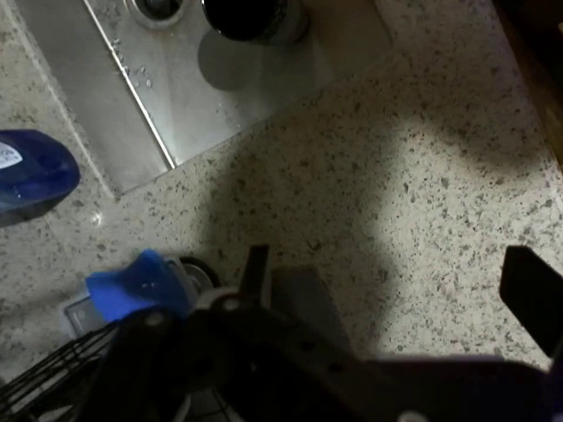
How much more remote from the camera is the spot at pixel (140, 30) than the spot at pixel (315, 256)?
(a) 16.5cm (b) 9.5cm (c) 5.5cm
a
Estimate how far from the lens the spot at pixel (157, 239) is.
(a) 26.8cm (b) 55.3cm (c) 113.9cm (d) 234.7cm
b
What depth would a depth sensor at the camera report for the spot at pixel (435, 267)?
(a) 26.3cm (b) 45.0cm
b
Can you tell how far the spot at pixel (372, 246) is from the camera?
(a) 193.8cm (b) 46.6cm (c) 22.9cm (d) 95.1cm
b
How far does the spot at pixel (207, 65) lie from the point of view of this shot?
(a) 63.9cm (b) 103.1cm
a
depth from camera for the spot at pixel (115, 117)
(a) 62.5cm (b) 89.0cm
a
